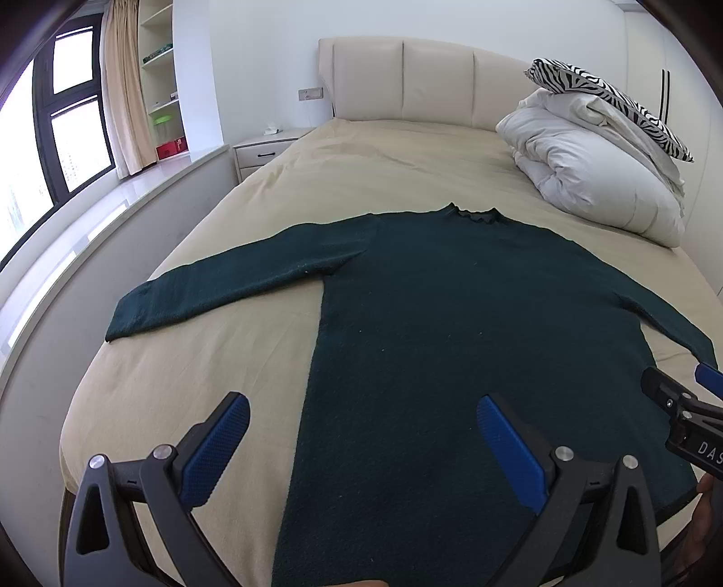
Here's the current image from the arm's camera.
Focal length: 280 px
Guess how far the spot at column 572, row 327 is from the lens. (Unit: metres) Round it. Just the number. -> 0.29
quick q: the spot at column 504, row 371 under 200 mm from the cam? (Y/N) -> N
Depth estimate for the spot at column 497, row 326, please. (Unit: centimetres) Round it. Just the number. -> 29
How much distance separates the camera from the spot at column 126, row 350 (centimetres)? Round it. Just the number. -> 27
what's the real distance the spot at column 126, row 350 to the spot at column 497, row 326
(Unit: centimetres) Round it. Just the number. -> 47
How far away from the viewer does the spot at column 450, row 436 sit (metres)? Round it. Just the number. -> 0.21
